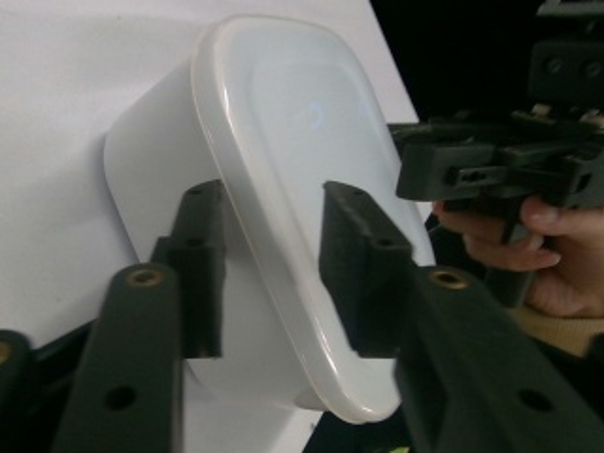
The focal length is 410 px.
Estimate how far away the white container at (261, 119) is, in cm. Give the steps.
Actual size ≈ 10.6 cm
Edge pixels: (201, 40), (354, 422)
Size in pixels = √((354 - 201)² + (422 - 40)²) = 412 px
Depth = focal length × actual size / size in pixels = 410 × 10.6 / 412 = 10.5 cm
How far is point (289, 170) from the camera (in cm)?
11.1
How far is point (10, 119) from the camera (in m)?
0.12
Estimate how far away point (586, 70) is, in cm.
19.6
